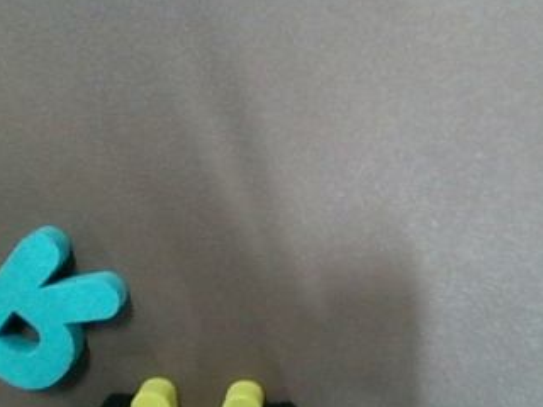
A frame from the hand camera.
Q1. Please tell me the depth of the spot at pixel column 479, row 370 as seen from the camera. Measure in centimetres. No need to be exact. Digits only.
A1. 15

Q2. Please tell me the depth of the spot at pixel column 492, row 394 as seen from the camera. Measure in centimetres. No need to be exact. Digits only.
A2. 15

Q3. Please tell me the depth of the spot at pixel column 126, row 41 as seen from the camera. Measure in centimetres. No need to be exact. Digits only.
A3. 14

Q4. Please tell me the depth of the spot at pixel column 16, row 44 as seen from the camera. Measure in centimetres. No need to be exact. Digits only.
A4. 14

Q5. Please tell me the depth of the spot at pixel column 126, row 397 as seen from the camera. Measure in centimetres. No need to be exact. Digits only.
A5. 15

Q6. Please tell me the depth of the spot at pixel column 119, row 104 as seen from the camera. Measure in centimetres. No need to be exact. Digits only.
A6. 14

Q7. What's the camera depth reading for the spot at pixel column 251, row 131 in centimetres? No need to be exact. Digits only.
A7. 14

